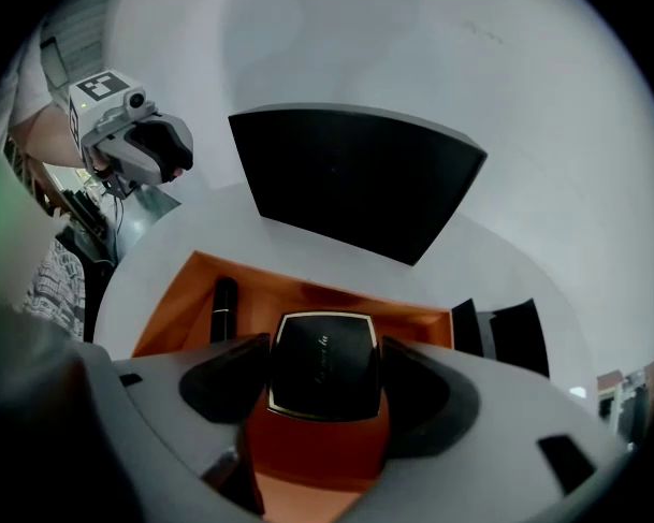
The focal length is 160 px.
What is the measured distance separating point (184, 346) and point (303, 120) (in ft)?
0.833

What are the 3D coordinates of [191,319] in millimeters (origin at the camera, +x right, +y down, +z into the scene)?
(-150, 65, 143)

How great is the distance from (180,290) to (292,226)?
0.536 ft

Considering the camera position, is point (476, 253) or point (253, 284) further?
point (476, 253)

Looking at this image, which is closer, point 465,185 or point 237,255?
point 465,185

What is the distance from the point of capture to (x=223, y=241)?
21.8 cm

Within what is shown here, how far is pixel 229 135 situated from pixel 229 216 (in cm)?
33.0

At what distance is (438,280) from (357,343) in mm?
151

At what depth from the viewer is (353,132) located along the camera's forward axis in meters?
0.105

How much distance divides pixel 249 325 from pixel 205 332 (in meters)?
0.054

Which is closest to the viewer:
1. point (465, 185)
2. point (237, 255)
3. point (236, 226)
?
point (465, 185)

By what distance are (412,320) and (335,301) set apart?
2.80 inches

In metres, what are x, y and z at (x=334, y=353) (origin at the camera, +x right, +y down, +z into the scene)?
(0.005, 0.061, 0.098)

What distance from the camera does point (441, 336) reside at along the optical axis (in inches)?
4.14

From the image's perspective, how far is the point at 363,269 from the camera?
0.633 feet

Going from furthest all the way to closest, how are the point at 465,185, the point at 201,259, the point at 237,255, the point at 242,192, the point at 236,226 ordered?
the point at 242,192, the point at 236,226, the point at 237,255, the point at 201,259, the point at 465,185

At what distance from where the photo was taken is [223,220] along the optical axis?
24.3cm

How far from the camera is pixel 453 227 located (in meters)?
0.241

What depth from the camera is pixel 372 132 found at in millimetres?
101

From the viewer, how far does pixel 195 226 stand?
9.41 inches

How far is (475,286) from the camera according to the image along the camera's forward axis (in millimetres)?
177

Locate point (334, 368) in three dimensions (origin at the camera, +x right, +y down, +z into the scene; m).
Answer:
(0.005, 0.069, 0.093)

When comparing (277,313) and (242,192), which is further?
(242,192)
